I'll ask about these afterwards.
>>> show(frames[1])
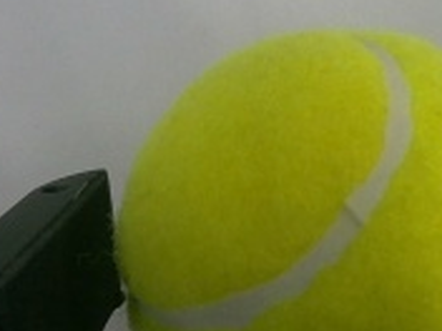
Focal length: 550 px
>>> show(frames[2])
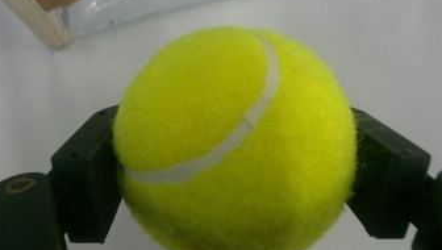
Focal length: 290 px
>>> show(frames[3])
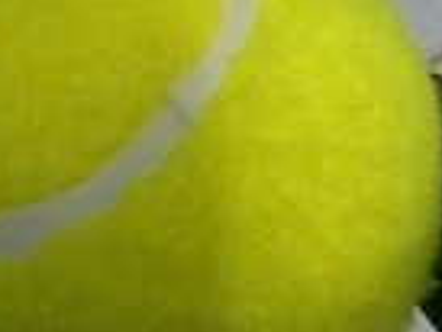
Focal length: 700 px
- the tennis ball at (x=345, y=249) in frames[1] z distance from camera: 6.2 centimetres
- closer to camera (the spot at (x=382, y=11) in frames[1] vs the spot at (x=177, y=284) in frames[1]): the spot at (x=177, y=284) in frames[1]
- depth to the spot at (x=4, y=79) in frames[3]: 6.3 centimetres
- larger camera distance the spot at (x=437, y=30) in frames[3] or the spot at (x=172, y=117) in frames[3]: the spot at (x=437, y=30) in frames[3]
